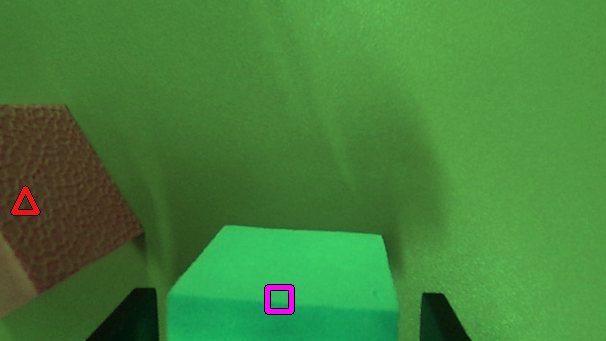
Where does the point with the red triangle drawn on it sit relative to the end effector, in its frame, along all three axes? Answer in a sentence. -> 2.9 inches to the left, 1.9 inches up and 1.2 inches back to reach the point with the red triangle drawn on it.
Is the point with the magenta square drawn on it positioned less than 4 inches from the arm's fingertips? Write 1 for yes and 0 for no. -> 1
